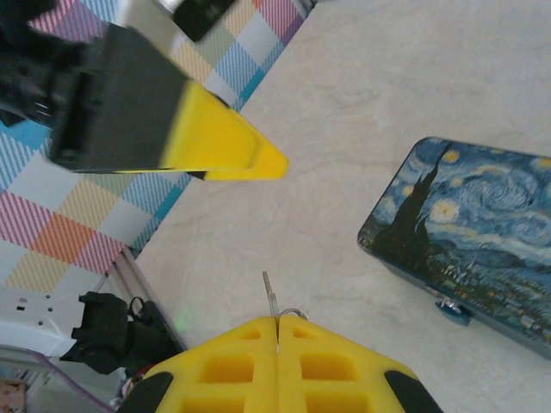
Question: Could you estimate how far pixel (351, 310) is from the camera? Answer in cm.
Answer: around 37.1 cm

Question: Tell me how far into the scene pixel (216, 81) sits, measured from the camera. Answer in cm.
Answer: around 77.1 cm

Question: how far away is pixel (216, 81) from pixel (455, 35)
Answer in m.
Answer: around 0.489 m

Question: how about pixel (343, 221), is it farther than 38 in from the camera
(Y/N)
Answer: N

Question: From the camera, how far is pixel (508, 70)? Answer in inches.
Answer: around 15.5 in

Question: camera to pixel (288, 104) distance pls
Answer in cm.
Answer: around 64.0 cm

